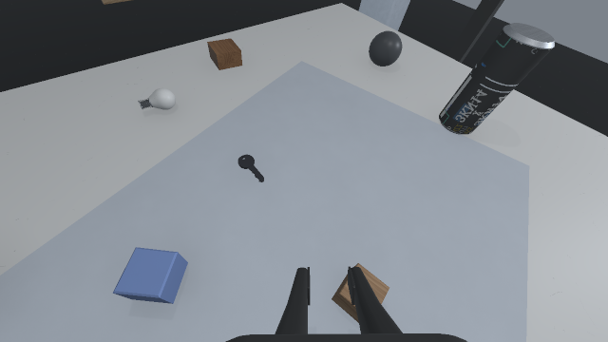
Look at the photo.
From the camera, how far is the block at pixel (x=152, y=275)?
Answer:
0.167 meters
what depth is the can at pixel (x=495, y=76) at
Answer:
0.279 meters
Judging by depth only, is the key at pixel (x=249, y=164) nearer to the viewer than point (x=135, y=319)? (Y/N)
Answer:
N
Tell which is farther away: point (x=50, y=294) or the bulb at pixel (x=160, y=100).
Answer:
The bulb at pixel (x=160, y=100)
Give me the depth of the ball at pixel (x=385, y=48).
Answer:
0.401 meters
